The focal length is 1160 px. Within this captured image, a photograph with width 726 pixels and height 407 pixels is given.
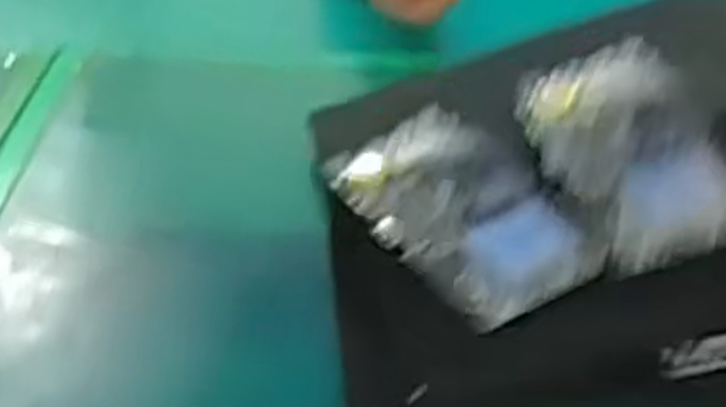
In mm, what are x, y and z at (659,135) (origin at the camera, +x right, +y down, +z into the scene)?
(141, -32, 558)

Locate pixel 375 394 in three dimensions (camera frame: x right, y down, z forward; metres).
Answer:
(0.005, 0.079, 0.484)

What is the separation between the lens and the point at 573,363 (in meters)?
0.488

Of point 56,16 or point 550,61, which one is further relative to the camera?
point 56,16

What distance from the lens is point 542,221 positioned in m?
0.529

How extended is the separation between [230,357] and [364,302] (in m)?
0.080

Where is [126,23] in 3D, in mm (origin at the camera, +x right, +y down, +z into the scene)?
(-298, -227, 1461)

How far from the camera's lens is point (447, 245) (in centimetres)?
53.2

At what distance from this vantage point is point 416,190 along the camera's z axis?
1.855 ft

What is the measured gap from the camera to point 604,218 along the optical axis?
1.709 feet

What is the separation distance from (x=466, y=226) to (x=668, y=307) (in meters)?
0.097

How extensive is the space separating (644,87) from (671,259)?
0.366 ft

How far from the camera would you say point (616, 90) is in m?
0.582

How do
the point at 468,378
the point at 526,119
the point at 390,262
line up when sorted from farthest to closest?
the point at 526,119 → the point at 390,262 → the point at 468,378

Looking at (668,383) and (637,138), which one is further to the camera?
(637,138)

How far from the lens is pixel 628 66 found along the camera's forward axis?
59.3 cm

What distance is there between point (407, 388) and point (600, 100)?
0.619 ft

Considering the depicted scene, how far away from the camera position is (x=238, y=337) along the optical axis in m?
0.572

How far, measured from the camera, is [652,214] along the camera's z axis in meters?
0.509

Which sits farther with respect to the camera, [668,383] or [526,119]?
[526,119]

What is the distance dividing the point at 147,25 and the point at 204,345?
0.987 metres

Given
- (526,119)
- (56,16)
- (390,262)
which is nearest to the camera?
(390,262)

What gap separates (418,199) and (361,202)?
0.028m
